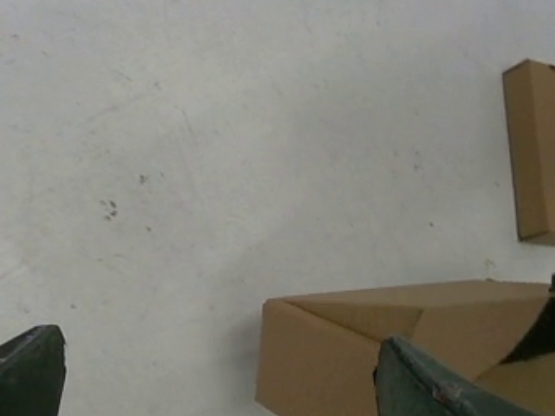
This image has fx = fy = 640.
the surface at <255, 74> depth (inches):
16.1
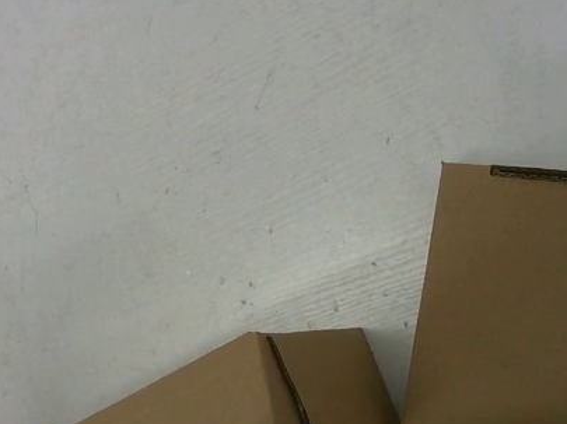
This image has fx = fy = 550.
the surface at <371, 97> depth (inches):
9.6
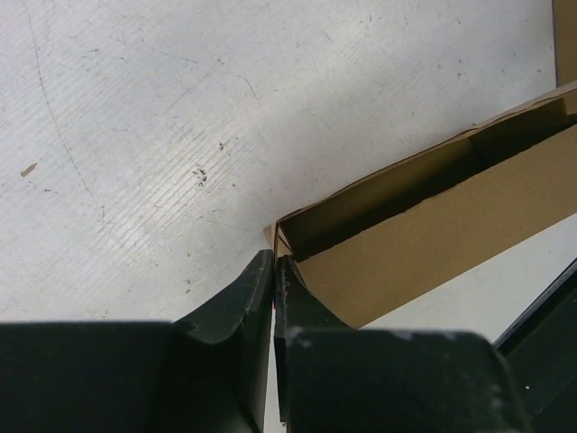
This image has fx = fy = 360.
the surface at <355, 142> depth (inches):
10.4
